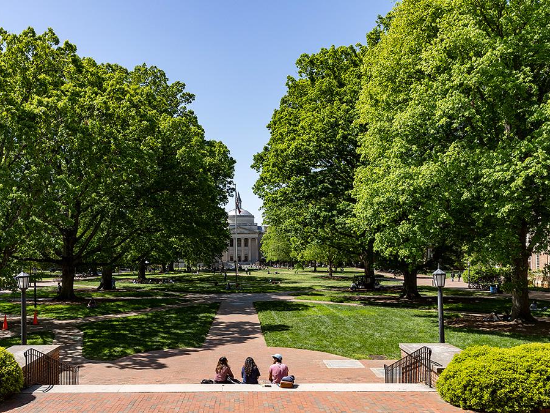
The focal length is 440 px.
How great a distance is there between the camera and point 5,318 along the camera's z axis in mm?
21353

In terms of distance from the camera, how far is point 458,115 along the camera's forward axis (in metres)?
20.2

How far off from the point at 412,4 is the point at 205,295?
93.5ft

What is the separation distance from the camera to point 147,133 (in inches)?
1186

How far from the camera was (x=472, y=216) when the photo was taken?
66.0ft

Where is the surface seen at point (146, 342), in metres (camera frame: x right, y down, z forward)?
(-5.60, 5.95, 19.00)

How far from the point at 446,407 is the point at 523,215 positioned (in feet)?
38.7

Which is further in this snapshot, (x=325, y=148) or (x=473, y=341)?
(x=325, y=148)

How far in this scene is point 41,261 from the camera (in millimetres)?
30226

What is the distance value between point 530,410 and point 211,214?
29915 mm

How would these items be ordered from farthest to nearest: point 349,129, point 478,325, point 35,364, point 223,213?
point 223,213 → point 349,129 → point 478,325 → point 35,364

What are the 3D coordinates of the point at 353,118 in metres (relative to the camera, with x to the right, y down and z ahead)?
(5.85, -6.62, 33.83)

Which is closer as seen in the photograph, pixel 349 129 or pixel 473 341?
pixel 473 341

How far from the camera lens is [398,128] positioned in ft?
70.3

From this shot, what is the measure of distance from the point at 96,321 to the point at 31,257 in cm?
991

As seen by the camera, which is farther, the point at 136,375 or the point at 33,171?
the point at 33,171

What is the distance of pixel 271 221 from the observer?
4196cm

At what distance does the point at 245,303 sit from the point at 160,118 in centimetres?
1573

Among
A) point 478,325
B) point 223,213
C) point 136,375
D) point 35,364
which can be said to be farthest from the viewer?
point 223,213

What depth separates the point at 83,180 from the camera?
83.3 ft

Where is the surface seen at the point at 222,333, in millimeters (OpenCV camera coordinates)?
(-2620, 6226, 21680)

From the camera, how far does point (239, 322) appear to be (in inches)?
977

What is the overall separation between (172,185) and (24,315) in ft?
57.9
